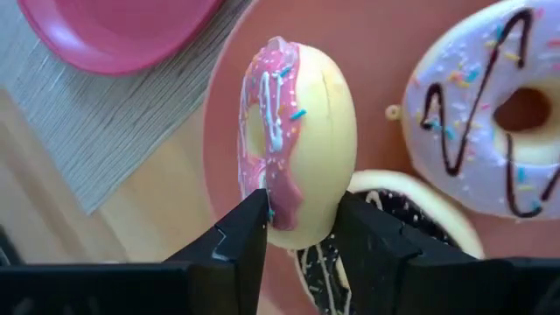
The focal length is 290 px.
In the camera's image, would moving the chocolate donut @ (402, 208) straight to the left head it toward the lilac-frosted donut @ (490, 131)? No.
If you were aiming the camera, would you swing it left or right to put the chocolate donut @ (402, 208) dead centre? Right.
